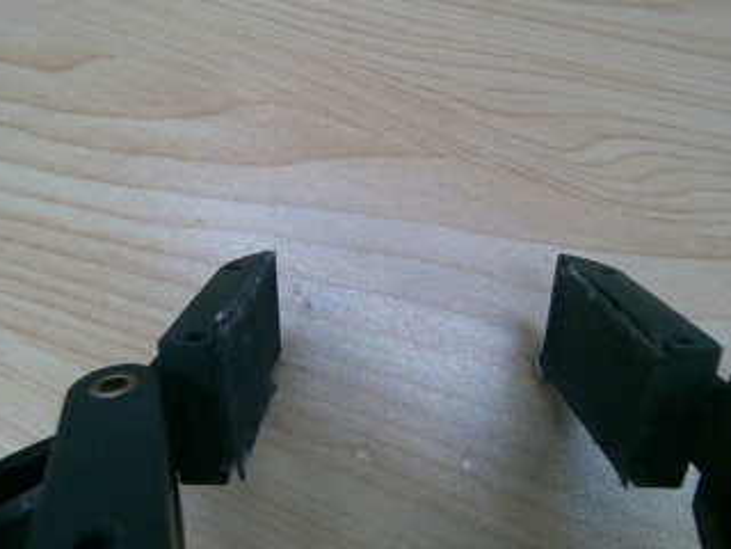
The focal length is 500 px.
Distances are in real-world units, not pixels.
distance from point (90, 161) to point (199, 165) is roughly 30 mm
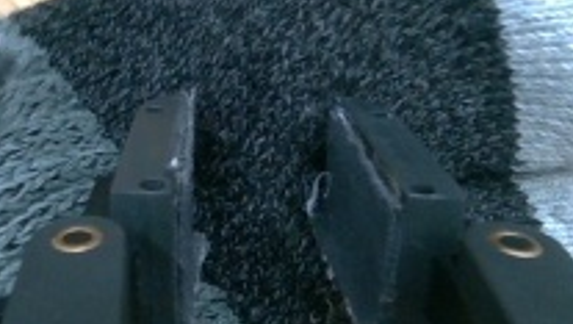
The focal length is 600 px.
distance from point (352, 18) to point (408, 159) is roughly 35 mm
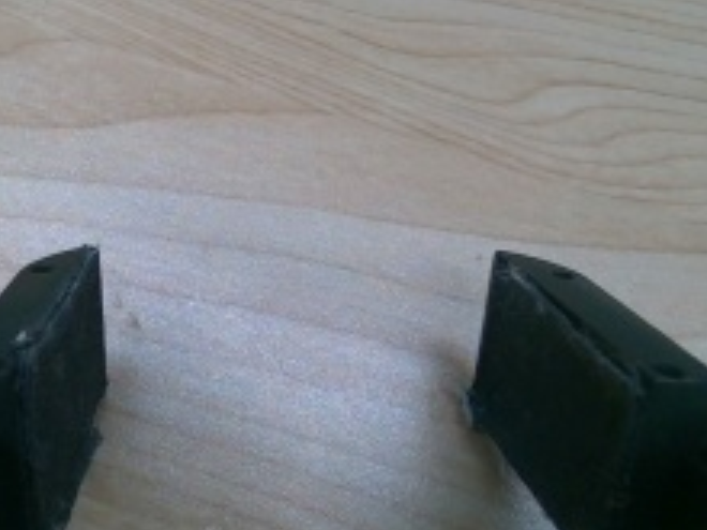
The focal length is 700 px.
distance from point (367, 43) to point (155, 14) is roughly 45 mm
